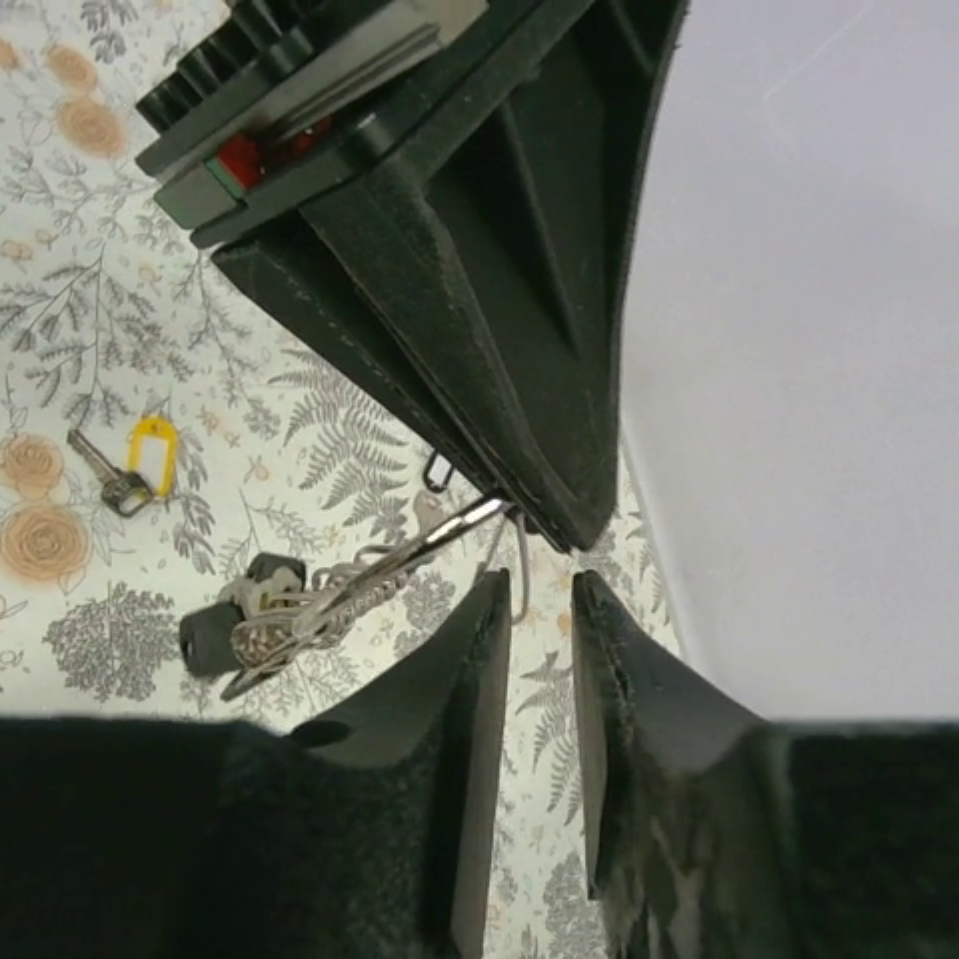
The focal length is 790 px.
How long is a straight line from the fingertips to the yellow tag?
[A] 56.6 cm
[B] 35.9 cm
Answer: B
